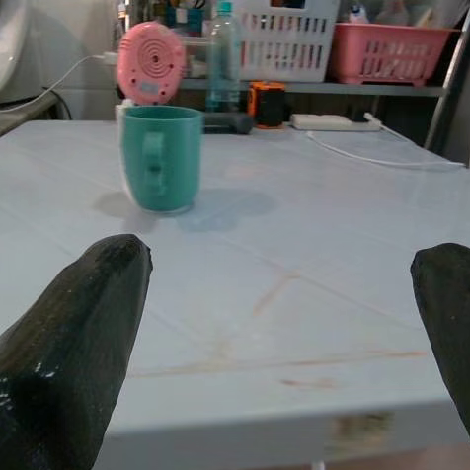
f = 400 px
spatial distance the teal mug at (161, 140) to the pink basket at (369, 53):
26.7 inches.
the teal mug at (161, 140) camera range:
13.8 inches.
max dimension of the pink basket at (369, 53):
9.6 inches.
viewer distance to the white basket at (286, 39):
31.9 inches.
